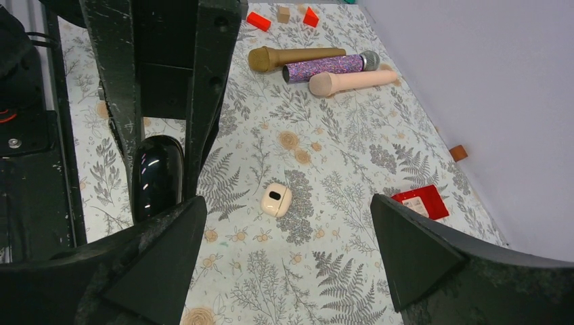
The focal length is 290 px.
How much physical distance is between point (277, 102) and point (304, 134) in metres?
0.09

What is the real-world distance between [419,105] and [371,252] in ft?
1.31

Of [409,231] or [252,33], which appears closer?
[409,231]

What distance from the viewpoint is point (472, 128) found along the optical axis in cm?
62.6

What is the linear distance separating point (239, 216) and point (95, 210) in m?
0.20

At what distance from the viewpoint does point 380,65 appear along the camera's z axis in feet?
2.38

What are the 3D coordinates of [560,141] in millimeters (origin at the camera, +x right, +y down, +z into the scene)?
(464, -42, 496)

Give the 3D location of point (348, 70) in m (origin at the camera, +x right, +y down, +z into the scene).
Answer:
(0.130, -0.208, 0.641)

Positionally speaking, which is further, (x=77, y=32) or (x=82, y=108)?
(x=77, y=32)

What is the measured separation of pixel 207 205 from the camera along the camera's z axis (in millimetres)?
452

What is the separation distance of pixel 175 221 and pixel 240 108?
45.8 cm

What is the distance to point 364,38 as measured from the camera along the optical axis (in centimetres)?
75.8

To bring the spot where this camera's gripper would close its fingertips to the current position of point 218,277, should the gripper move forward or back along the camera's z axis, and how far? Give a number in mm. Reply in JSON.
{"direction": "forward", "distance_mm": 261}

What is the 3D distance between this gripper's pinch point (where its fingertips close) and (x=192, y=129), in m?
0.07

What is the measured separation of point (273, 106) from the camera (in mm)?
572

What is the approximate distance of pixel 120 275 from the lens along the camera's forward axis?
7.6cm

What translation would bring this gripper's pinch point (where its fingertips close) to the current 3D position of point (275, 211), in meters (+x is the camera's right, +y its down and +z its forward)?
(-0.022, 0.053, 0.308)

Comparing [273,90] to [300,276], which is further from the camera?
[273,90]

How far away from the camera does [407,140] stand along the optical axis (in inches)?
25.12

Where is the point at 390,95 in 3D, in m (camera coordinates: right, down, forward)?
(0.238, -0.167, 0.689)

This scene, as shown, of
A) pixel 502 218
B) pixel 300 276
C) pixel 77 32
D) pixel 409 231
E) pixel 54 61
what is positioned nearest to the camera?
pixel 409 231

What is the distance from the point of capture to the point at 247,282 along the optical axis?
41.9 cm

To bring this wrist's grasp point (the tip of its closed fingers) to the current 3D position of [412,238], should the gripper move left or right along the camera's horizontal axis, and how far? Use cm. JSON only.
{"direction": "right", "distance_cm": 4.3}

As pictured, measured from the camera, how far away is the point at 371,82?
2.152 feet

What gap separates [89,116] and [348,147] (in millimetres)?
452

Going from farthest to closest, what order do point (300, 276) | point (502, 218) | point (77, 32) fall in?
point (502, 218) > point (77, 32) > point (300, 276)

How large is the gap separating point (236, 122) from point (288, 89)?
14.2 centimetres
